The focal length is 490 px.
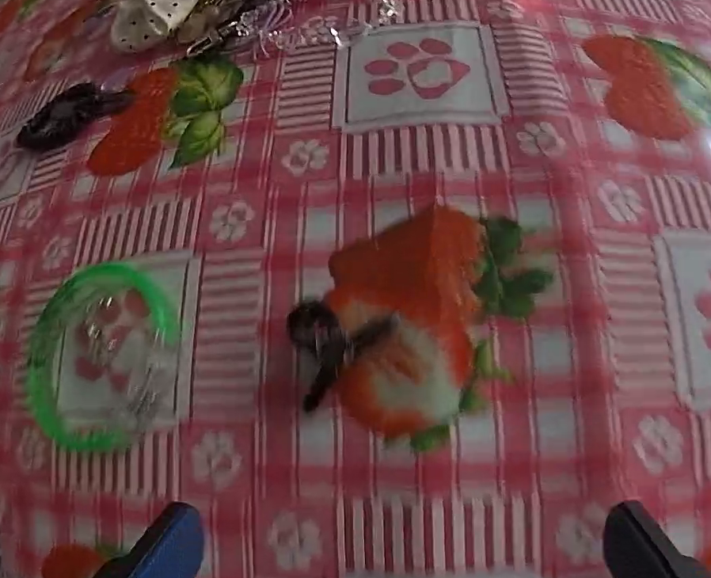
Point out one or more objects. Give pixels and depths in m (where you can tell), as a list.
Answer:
- clear bead bracelet (336, 14)
- small black clip (332, 340): 0.157 m

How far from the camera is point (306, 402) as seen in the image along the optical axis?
0.522 ft

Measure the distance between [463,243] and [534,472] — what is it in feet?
0.28

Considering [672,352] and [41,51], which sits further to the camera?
[41,51]

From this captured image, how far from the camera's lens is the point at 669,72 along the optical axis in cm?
19.7

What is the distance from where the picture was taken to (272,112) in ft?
0.71

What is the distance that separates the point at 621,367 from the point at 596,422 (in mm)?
22

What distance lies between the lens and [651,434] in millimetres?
139

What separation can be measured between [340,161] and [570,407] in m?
0.13

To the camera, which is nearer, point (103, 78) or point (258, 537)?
point (258, 537)

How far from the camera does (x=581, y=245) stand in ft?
0.55

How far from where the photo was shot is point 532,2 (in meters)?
0.22

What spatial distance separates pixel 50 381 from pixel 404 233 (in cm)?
16.6

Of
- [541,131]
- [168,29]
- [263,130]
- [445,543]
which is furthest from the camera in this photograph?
[168,29]

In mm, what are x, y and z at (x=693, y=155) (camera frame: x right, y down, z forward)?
(149, -68, 177)

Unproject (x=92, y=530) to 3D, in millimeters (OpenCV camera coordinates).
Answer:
(-110, 91, 159)

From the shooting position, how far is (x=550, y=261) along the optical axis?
167 millimetres

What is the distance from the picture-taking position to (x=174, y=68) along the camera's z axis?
242 millimetres
